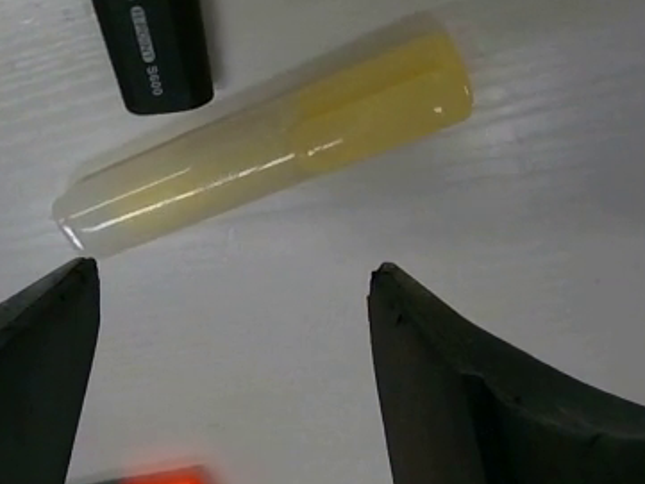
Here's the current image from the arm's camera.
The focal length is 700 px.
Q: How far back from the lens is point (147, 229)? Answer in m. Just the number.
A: 0.198
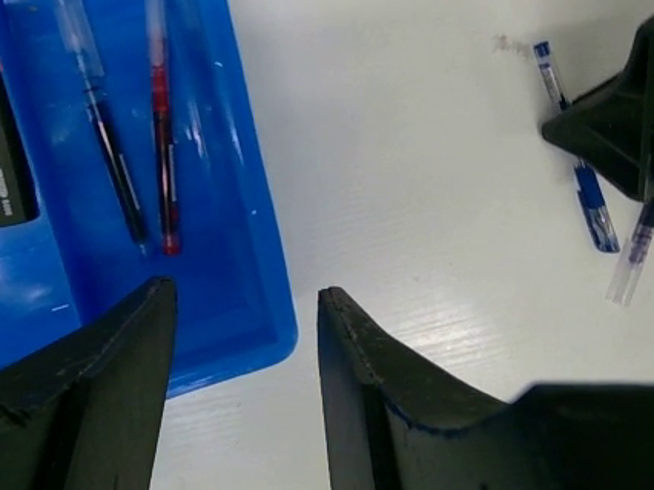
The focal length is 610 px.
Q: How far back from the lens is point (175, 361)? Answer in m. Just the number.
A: 0.265
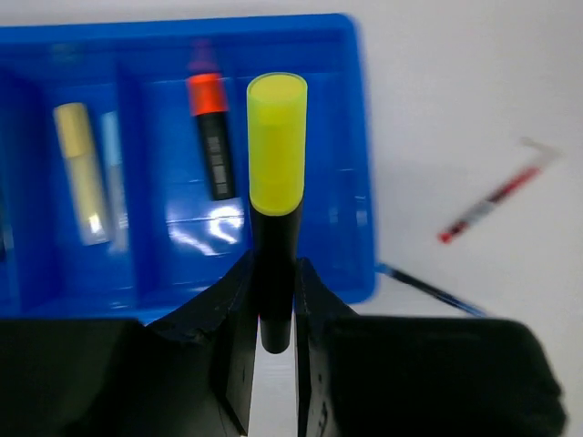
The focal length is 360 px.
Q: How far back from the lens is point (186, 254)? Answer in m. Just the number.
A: 0.314
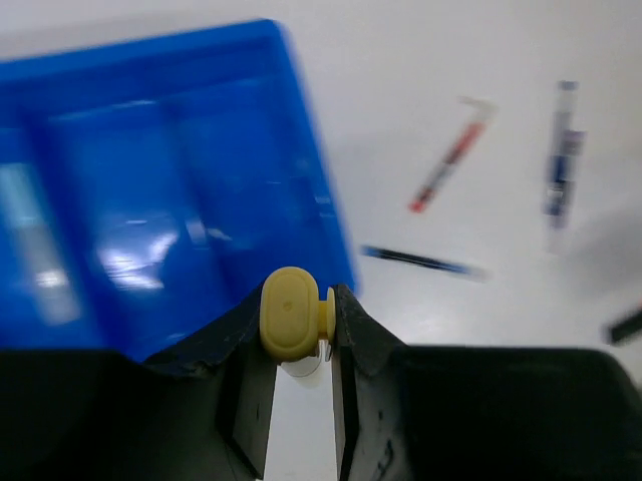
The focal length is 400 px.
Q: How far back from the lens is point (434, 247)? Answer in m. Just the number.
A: 0.394
